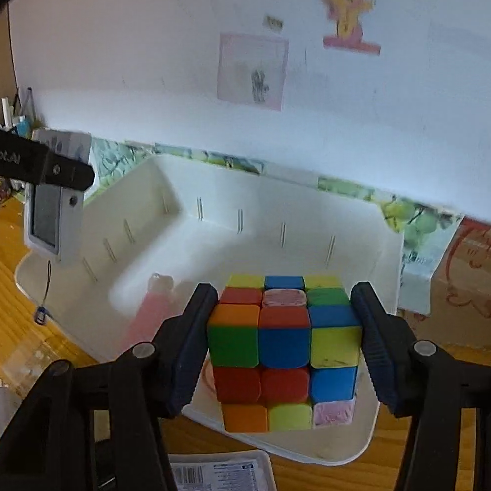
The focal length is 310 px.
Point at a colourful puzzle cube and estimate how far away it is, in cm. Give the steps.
Position in the image: (284, 328)
Edge pixels: (258, 337), (311, 337)
Size in the image = 311 - 258 = 53 px
Actual size ~ 1.7 cm
Depth = focal length * actual size / size in the image = 310 * 1.7 / 53 = 9.9 cm
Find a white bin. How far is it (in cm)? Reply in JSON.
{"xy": [188, 220], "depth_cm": 38.6}
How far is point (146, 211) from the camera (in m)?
0.360
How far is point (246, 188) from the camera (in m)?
0.337
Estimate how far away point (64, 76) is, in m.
0.344
